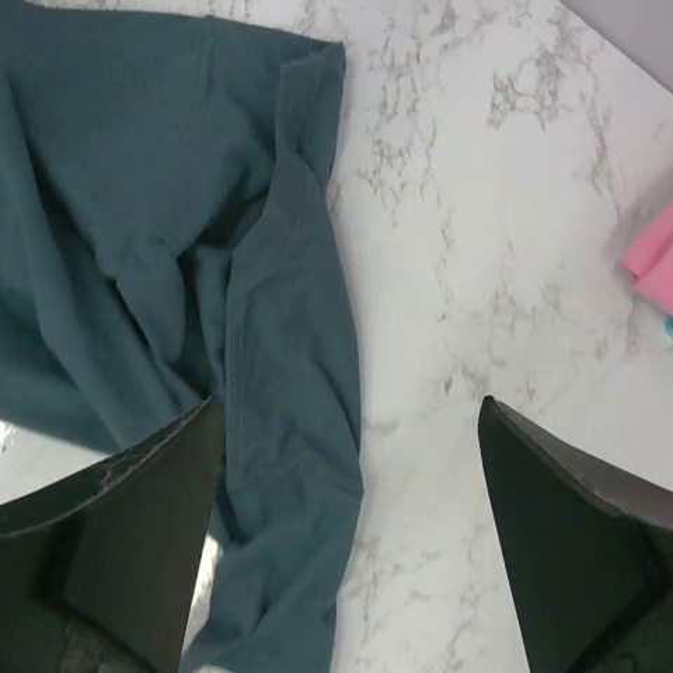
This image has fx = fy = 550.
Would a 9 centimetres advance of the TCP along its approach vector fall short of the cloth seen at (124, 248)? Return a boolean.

True

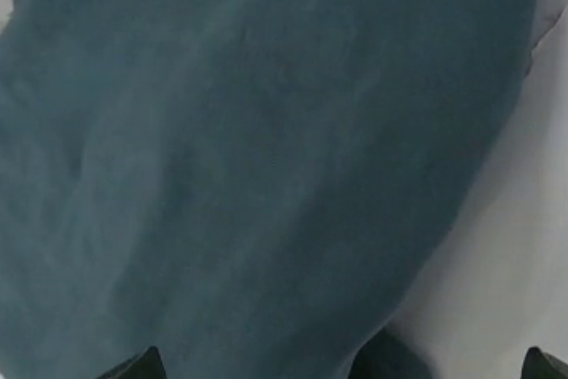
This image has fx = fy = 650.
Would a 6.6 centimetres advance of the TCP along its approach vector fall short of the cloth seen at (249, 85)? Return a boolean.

True

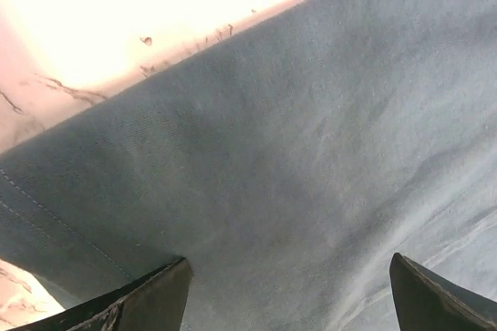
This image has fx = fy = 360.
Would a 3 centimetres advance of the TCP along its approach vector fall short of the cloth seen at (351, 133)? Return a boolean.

True

